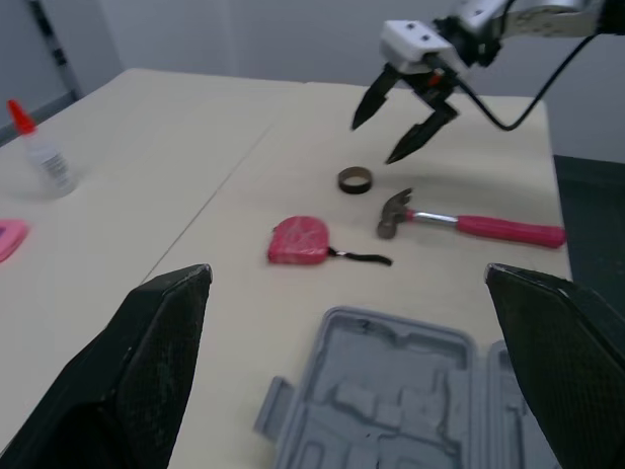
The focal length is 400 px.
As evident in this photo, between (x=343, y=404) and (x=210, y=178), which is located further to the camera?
(x=210, y=178)

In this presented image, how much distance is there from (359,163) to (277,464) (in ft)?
1.20

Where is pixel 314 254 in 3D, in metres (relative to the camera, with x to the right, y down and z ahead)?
(0.002, 0.020, 0.387)

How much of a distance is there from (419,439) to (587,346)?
0.23m

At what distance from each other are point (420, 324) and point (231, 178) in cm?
30.8

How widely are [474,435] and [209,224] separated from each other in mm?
325

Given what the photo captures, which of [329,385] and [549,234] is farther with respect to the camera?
[549,234]

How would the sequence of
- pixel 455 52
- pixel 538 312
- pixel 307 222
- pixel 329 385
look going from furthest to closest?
pixel 307 222, pixel 455 52, pixel 329 385, pixel 538 312

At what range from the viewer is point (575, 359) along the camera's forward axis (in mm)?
68

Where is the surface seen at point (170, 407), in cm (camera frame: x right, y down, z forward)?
(-2.6, 3.2, 7.2)

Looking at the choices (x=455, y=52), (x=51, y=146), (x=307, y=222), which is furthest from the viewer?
(x=51, y=146)

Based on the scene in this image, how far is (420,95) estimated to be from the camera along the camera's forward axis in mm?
387

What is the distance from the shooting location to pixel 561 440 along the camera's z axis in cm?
7.1

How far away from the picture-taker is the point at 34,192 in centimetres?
52.0

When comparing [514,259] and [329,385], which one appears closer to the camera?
[329,385]

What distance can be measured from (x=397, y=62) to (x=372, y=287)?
20.4cm

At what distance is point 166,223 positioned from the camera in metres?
0.46

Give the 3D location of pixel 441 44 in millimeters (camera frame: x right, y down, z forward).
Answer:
(111, -165, 343)

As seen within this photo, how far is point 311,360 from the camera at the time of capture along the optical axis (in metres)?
0.29

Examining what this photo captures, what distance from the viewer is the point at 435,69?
0.35m

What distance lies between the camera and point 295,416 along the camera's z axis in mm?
265

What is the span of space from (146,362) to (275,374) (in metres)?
0.26

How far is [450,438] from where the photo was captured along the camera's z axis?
0.26 m
